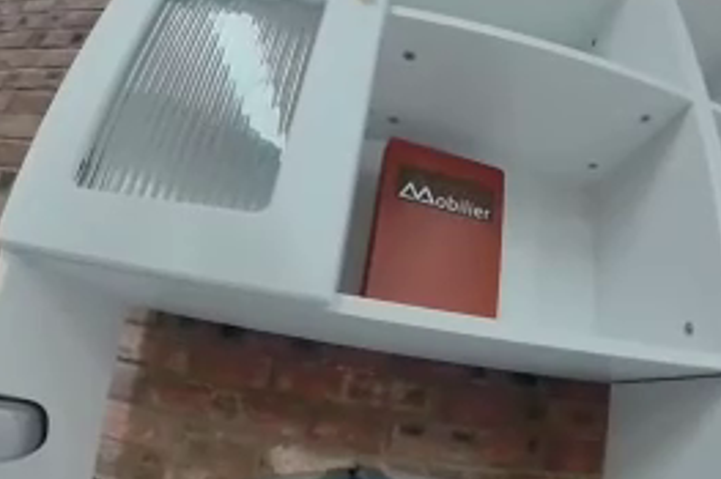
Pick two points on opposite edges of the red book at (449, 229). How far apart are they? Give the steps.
Actual size ≈ 16.7 cm
Edges: (375, 217), (499, 238)
Apparent size = √((499 − 375)² + (238 − 217)²) = 126 px
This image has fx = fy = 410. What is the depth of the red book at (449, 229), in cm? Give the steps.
Depth = focal length × actual size / apparent size = 410 × 16.7 / 126 = 54.3 cm
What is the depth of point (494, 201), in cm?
54.1
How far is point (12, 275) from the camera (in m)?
0.31
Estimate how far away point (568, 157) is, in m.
0.58
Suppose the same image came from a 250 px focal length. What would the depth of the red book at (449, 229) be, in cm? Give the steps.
Depth = focal length × actual size / apparent size = 250 × 16.7 / 126 = 33.1 cm
